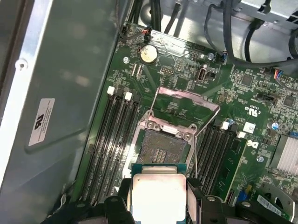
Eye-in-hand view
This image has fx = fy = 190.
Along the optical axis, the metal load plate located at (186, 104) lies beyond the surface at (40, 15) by 15 cm.
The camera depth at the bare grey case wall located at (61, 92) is 13 cm.
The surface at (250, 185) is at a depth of 22 cm.
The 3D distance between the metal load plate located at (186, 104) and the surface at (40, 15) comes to 18 cm.
